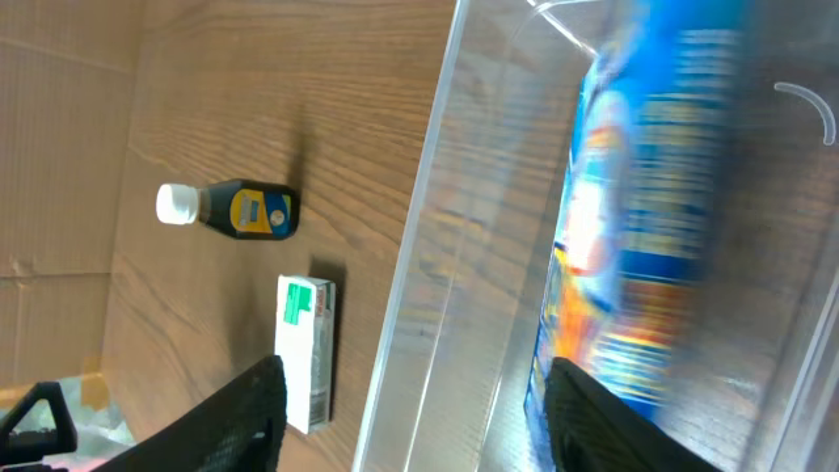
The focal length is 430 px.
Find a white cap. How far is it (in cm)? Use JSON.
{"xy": [176, 196], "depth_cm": 31.9}
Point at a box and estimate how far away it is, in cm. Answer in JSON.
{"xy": [304, 293], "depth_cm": 33.3}
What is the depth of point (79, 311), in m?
0.819
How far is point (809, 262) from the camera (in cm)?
16.1
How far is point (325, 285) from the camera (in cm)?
33.4
